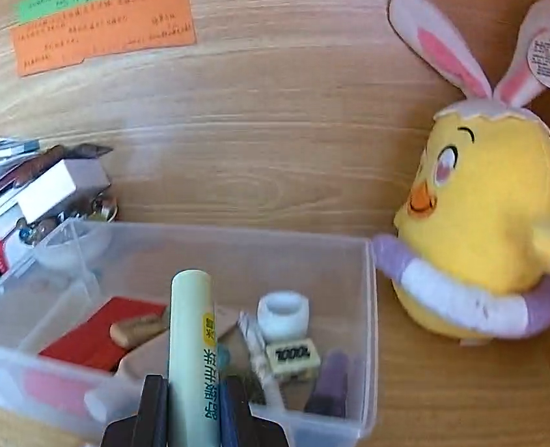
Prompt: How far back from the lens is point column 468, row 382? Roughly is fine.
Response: 26 cm

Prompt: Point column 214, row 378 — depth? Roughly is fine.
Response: 12 cm

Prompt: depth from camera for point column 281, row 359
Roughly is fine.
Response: 25 cm

